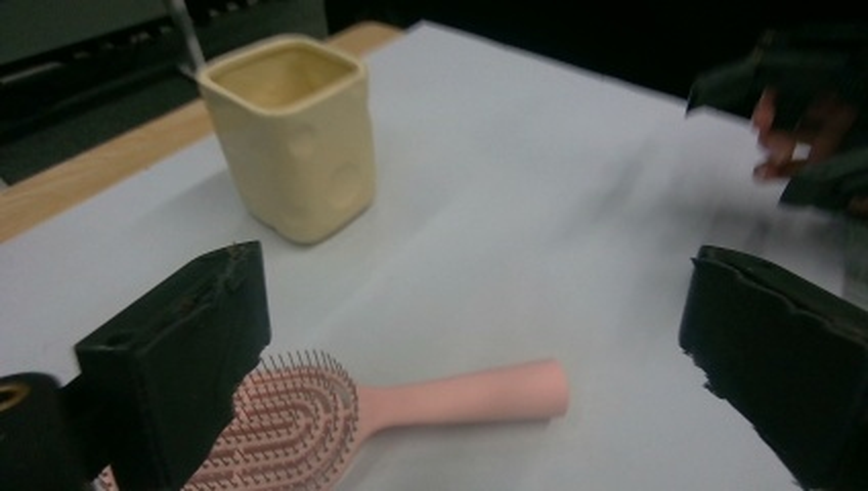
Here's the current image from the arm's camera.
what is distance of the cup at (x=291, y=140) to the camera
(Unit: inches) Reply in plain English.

From the lens, the cup at (x=291, y=140) is about 9.9 inches away.

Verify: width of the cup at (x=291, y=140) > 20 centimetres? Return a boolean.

false

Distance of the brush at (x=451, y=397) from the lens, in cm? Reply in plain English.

Looking through the camera, the brush at (x=451, y=397) is about 22.4 centimetres away.

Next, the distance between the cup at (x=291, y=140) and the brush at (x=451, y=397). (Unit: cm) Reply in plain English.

Measured in 3D, the distance from the cup at (x=291, y=140) to the brush at (x=451, y=397) is 16.5 centimetres.

